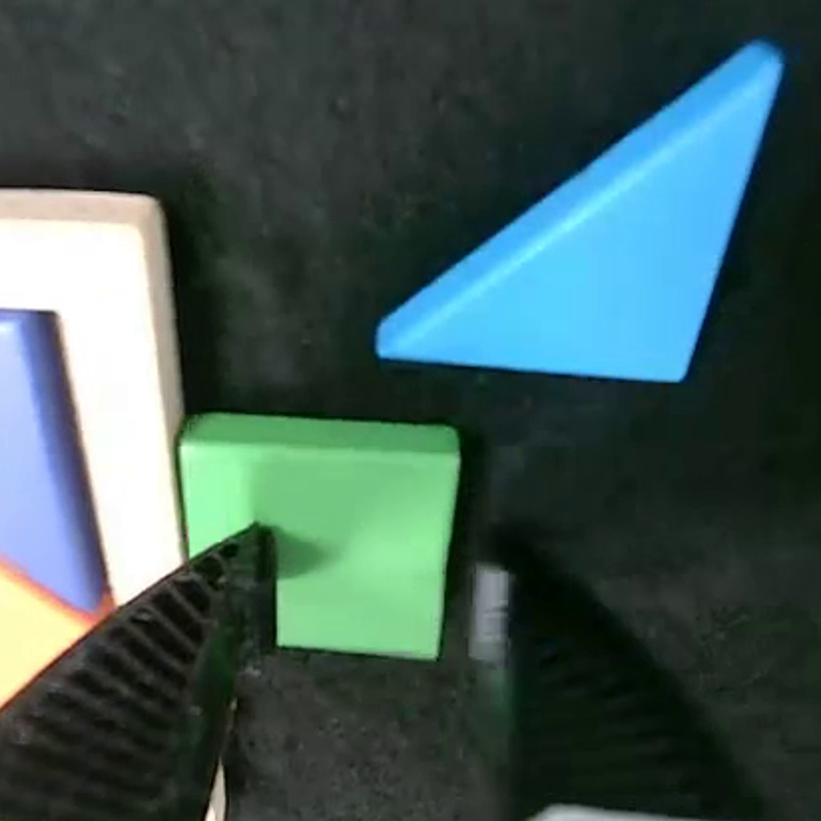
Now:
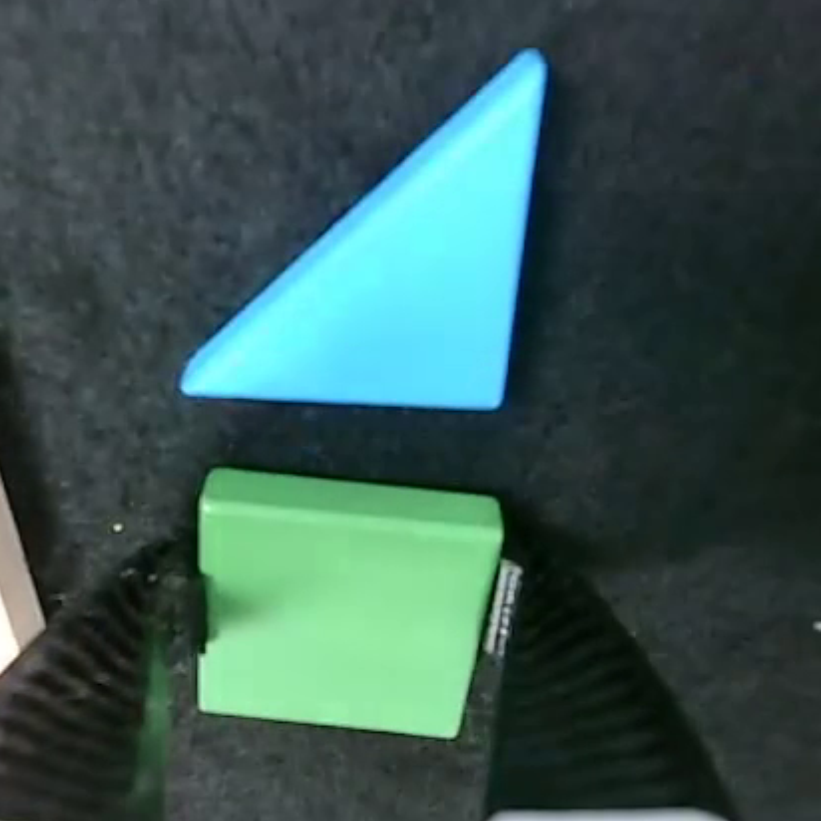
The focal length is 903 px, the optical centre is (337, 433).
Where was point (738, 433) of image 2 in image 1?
out of view
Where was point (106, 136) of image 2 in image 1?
[333, 109]
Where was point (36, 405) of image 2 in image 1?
[224, 361]
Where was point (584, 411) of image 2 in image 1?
[753, 383]
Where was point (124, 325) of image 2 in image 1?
[320, 288]
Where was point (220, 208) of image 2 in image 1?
[431, 179]
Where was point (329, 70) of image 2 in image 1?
[559, 51]
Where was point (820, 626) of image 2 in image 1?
out of view
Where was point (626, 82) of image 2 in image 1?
out of view
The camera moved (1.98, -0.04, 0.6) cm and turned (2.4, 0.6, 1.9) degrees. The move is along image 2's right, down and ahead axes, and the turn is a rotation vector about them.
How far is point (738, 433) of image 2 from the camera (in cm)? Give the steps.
In image 1: out of view, so can't triangulate
Estimated depth ≈ 10.2 cm
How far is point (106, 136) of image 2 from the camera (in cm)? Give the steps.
In image 1: (333, 109)
Lens distortion: small
Corrected for the turn = (333, 109) rotated by (-2.4, -0.6, -1.9) degrees = (314, 151)
Shift in x = 314 - 106 = 208 px
Pixels from centre = 314 - 337 = -23 px
Depth = (focal length * move right - pixels from centre * move ahead) / shift = (903 * 1.98 - (-23) * 0.6) / 208 = (1787.94 - (-13.8)) / 208 = 1801.74 / 208 = 8.7 cm
